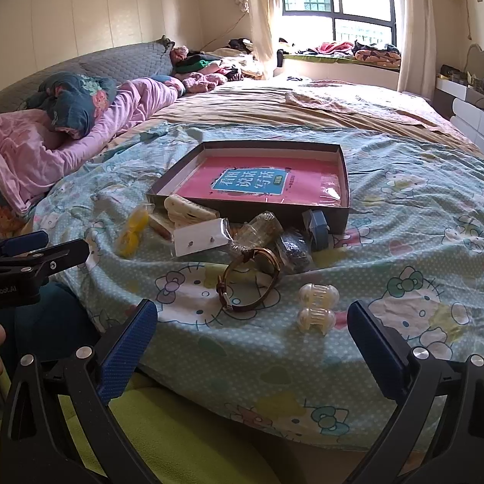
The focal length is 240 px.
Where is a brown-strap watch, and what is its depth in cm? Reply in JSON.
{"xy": [265, 252], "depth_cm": 24.1}
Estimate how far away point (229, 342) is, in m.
0.194
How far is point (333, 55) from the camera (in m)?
2.115
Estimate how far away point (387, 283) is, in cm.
22.5
